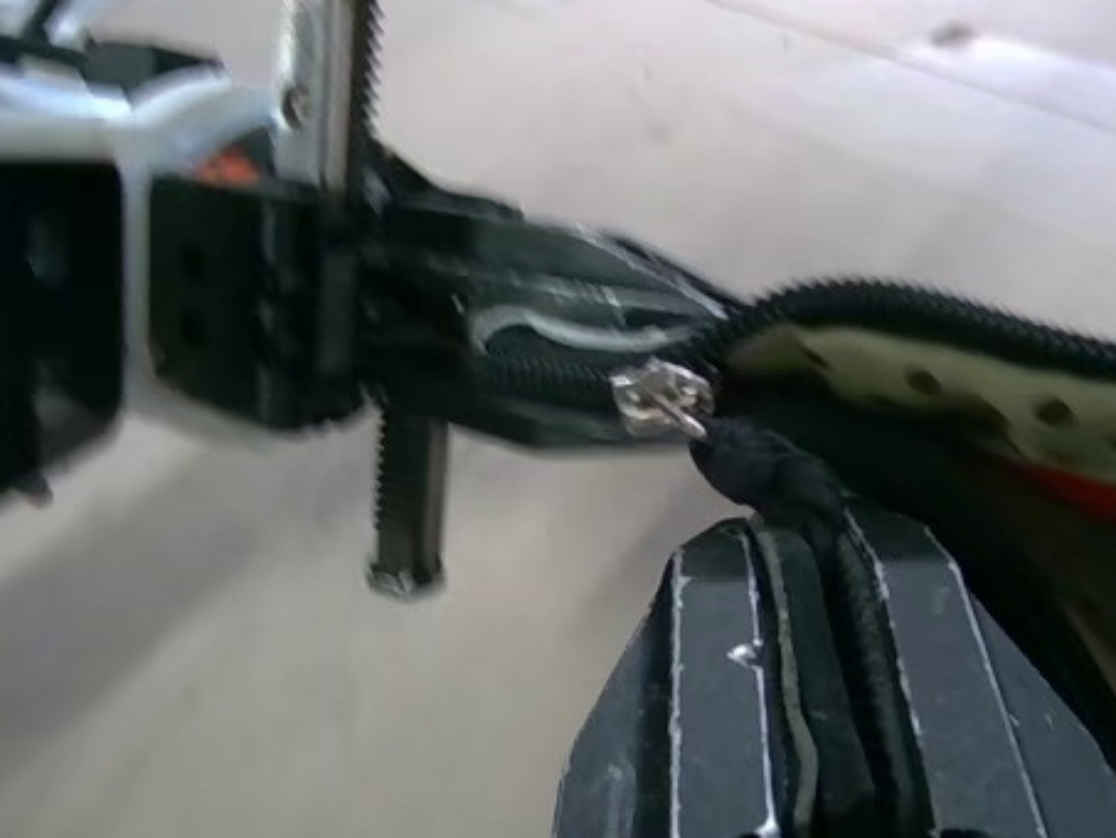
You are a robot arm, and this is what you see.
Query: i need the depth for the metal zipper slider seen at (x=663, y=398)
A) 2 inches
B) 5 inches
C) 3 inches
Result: B
